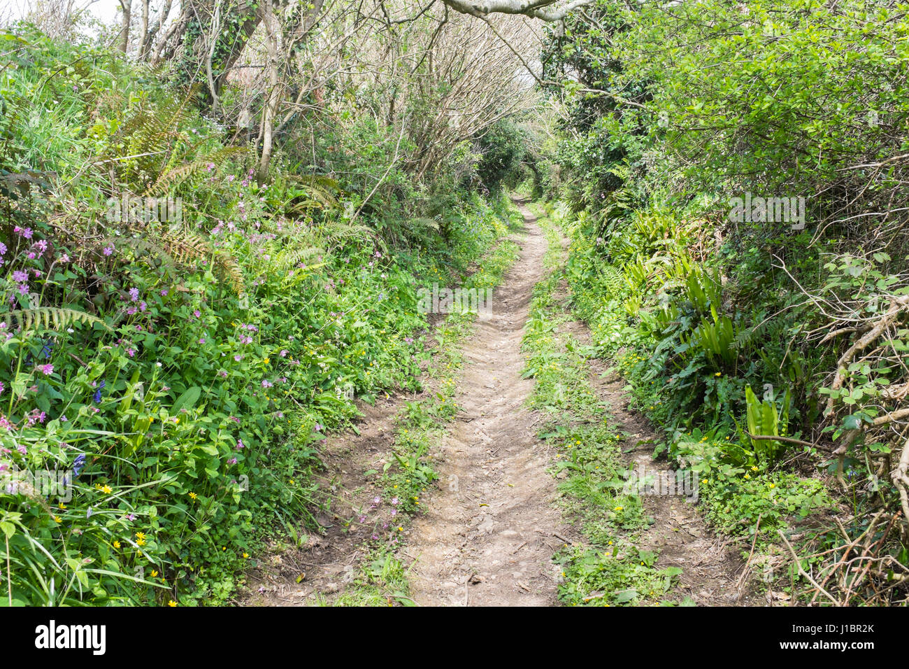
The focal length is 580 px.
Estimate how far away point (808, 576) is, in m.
2.68
